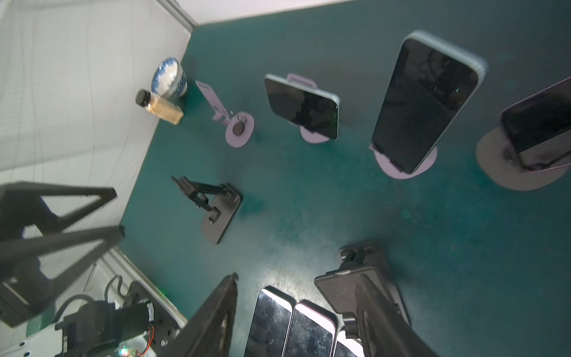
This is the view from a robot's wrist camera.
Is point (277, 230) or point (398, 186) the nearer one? Going with point (398, 186).
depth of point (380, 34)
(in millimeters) 385 mm or so.
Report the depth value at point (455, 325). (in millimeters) 248 mm from the camera.
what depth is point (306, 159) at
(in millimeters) Close to 393 mm.
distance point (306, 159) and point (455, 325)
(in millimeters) I'd say 305 mm.
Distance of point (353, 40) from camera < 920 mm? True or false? true
